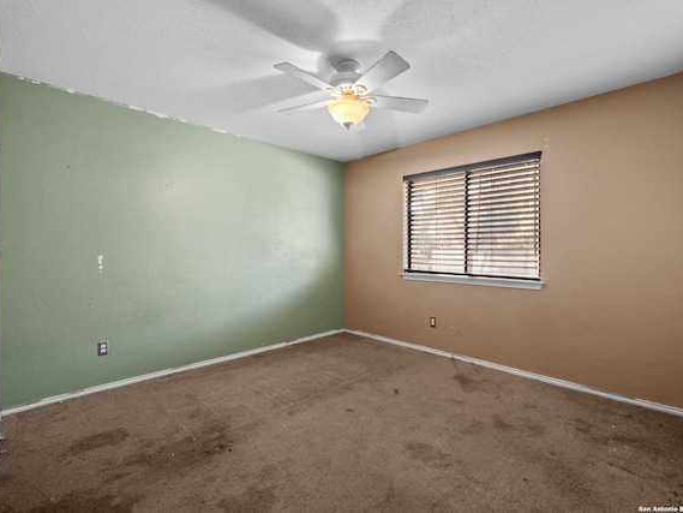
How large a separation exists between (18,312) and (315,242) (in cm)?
290

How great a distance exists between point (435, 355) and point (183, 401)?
253 centimetres

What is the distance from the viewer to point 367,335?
15.5ft

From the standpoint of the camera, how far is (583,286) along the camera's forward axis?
2.84m

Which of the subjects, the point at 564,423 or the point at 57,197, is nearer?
the point at 564,423

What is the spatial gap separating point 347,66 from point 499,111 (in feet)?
5.26

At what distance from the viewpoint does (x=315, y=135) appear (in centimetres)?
383

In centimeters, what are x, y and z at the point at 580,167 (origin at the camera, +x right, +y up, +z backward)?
(201, 74, -284)

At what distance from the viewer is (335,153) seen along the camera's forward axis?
454cm

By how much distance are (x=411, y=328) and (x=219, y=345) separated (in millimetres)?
2192

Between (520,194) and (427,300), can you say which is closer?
(520,194)

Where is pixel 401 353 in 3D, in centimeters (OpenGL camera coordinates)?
(69, -111, -395)

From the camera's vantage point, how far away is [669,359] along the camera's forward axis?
7.97 feet

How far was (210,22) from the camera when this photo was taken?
1.99 m

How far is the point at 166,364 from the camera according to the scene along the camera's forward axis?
11.3 ft

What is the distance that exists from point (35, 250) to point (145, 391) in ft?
4.51

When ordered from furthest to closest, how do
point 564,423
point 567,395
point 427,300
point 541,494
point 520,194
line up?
point 427,300
point 520,194
point 567,395
point 564,423
point 541,494

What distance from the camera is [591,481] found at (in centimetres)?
175

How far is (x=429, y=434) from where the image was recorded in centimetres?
224

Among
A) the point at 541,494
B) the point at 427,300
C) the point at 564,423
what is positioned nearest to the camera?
the point at 541,494

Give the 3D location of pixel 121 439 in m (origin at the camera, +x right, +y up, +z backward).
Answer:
(-1.38, -1.15, -2.28)

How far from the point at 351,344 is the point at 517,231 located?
2.33 meters

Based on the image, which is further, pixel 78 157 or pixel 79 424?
pixel 78 157
